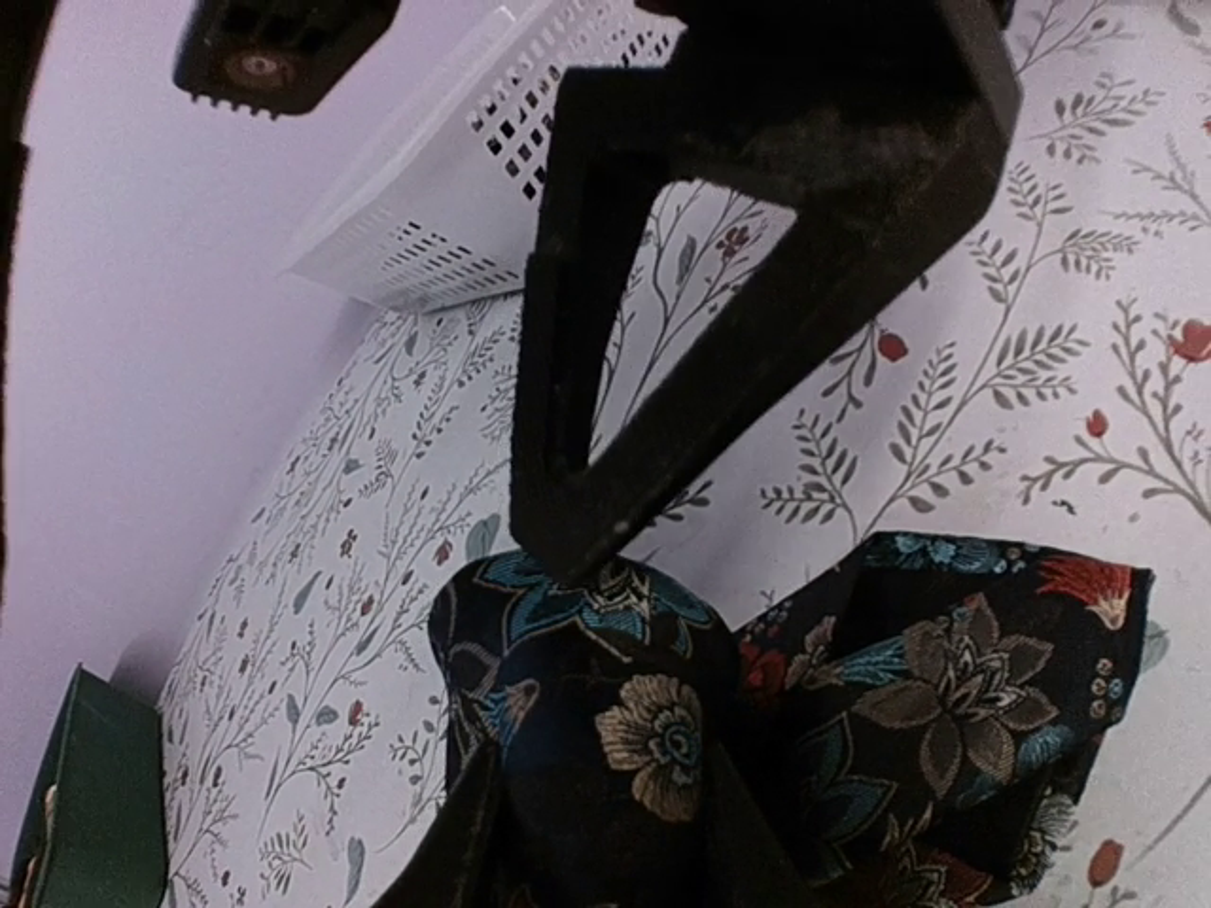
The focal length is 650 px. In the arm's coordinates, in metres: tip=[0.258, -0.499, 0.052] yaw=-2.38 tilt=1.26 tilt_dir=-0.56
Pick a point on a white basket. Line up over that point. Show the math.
White basket: at (426, 226)
Going straight down, the gripper lands at: (602, 771)
Error right in the image ≈ -0.079 m
Error up in the image ≈ 0.224 m
Image right, in the arm's axes = (cos(yaw), sin(yaw)) = (cos(-2.38), sin(-2.38)) = (-0.724, -0.690)
Image up, in the arm's axes = (-sin(yaw), cos(yaw)) = (0.690, -0.724)
Move = error right × image right + error up × image up = -0.079 × (-0.724, -0.690) + 0.224 × (0.690, -0.724) = (0.212, -0.108) m
Goal = tip + move = (0.258, -0.499) + (0.212, -0.108) = (0.470, -0.607) m
Length of the move = √(0.212² + (-0.108)²) = 0.238 m
Already lined up (within 0.02 m)? 0.238 ≥ 0.02, so no
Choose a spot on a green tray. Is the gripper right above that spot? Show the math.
Green tray: at (103, 852)
Going straight down, the gripper lands at: (602, 771)
Error right in the image ≈ -0.398 m
Error up in the image ≈ -0.039 m
Image right, in the arm's axes = (cos(yaw), sin(yaw)) = (cos(-2.38), sin(-2.38)) = (-0.724, -0.690)
Image up, in the arm's axes = (-sin(yaw), cos(yaw)) = (0.690, -0.724)
Move = error right × image right + error up × image up = -0.398 × (-0.724, -0.690) + (-0.039) × (0.690, -0.724) = (0.261, 0.303) m
Goal = tip + move = (0.258, -0.499) + (0.261, 0.303) = (0.519, -0.196) m
Length of the move = √(0.261² + 0.303²) = 0.400 m
Lined up (within 0.02 m)? 0.400 ≥ 0.02, so no
